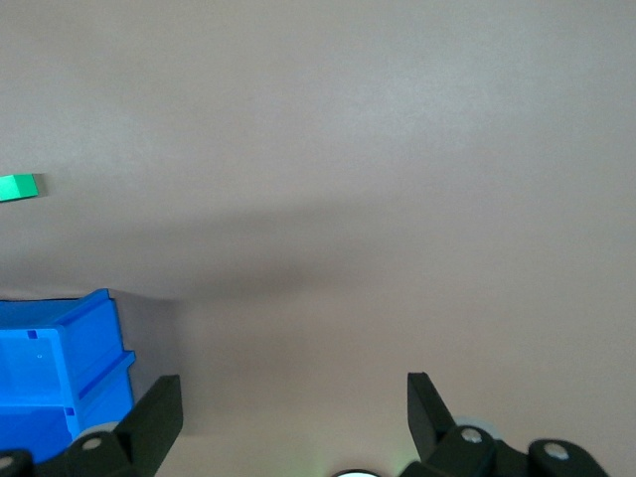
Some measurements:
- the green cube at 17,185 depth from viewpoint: 23.0 in.
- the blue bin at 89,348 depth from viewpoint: 22.4 in.
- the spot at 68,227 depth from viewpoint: 24.7 in.
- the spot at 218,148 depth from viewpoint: 22.7 in.
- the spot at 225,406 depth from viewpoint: 26.8 in.
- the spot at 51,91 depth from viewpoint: 22.8 in.
